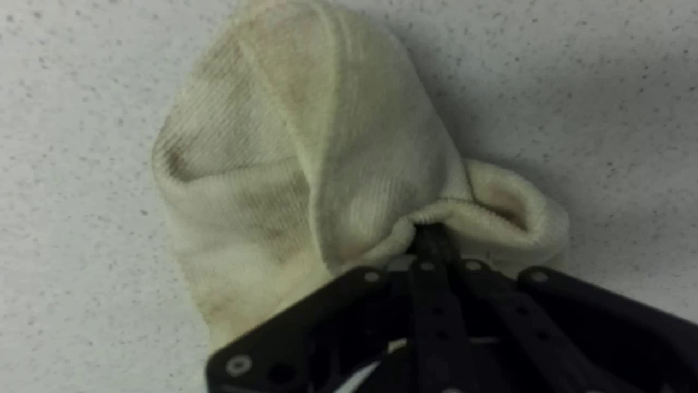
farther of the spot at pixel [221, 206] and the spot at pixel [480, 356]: The spot at pixel [221, 206]
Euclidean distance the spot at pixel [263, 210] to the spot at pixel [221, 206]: 0.6 inches
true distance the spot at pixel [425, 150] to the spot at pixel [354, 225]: 1.6 inches
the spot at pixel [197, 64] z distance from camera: 5.7 inches
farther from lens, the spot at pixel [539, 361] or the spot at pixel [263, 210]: The spot at pixel [263, 210]
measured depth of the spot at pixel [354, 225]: 5.7 inches
